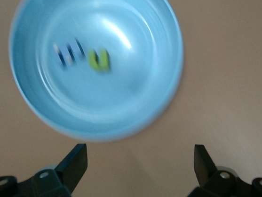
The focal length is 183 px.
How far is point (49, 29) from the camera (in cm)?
22.4
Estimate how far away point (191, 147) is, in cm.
23.5
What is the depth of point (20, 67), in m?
0.215
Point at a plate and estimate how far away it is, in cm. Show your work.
Location: (141, 107)
Endpoints: (9, 56), (183, 56)
Apparent size = 183 - 9 = 174 px
True size ~ 19.9 cm
Depth = focal length * true size / apparent size = 183 * 19.9 / 174 = 20.9 cm
